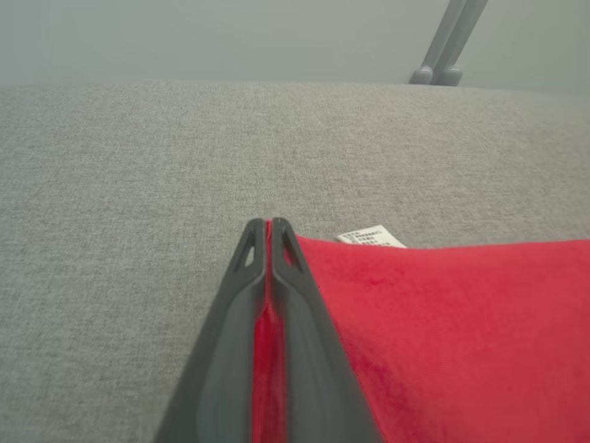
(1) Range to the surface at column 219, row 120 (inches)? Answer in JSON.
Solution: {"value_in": 7.6}
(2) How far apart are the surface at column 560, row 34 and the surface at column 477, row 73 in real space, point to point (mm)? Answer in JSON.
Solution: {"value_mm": 143}
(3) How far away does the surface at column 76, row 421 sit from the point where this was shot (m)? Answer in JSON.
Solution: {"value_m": 0.091}
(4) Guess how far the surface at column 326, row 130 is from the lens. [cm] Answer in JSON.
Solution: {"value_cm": 19.9}
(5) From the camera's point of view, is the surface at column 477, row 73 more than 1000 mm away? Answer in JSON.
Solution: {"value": false}
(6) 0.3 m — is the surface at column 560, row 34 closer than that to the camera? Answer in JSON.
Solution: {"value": false}
